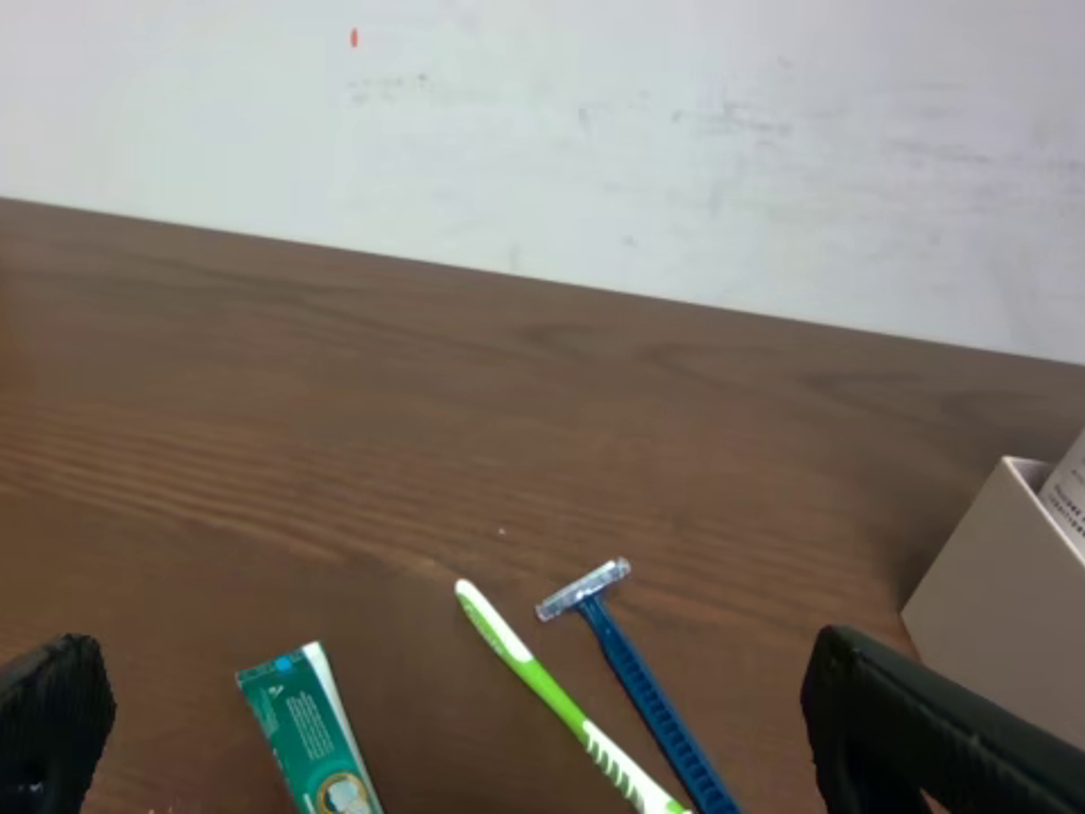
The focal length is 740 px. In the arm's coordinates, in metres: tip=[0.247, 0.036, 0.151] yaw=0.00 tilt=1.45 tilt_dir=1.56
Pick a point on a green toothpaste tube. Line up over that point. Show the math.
Green toothpaste tube: pixel (290, 690)
Spot straight below the gripper: below the picture
Error right in the picture ≈ -0.038 m
Error up in the picture ≈ 0.104 m
Picture right, in the arm's axes = (cos(yaw), sin(yaw)) = (cos(0.00), sin(0.00)) = (1.000, 0.000)
Picture up, in the arm's axes = (-sin(yaw), cos(yaw)) = (0.000, 1.000)
Move = error right × picture right + error up × picture up = -0.038 × (1.000, 0.000) + 0.104 × (0.000, 1.000) = (-0.038, 0.104) m
Goal = tip + move = (0.247, 0.036) + (-0.038, 0.104) = (0.209, 0.140) m
Distance to move = √((-0.038)² + 0.104²) = 0.111 m
Lined up before the move (within 0.02 m)? 0.111 ≥ 0.02, so no
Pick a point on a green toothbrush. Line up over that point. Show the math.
Green toothbrush: pixel (627, 776)
Spot straight below the gripper: below the picture
Error right in the picture ≈ 0.080 m
Error up in the picture ≈ 0.078 m
Picture right, in the arm's axes = (cos(yaw), sin(yaw)) = (cos(0.00), sin(0.00)) = (1.000, 0.000)
Picture up, in the arm's axes = (-sin(yaw), cos(yaw)) = (0.000, 1.000)
Move = error right × picture right + error up × picture up = 0.080 × (1.000, 0.000) + 0.078 × (0.000, 1.000) = (0.080, 0.078) m
Goal = tip + move = (0.247, 0.036) + (0.080, 0.078) = (0.327, 0.114) m
Distance to move = √(0.080² + 0.078²) = 0.112 m
Lined up before the move (within 0.02 m)? 0.112 ≥ 0.02, so no
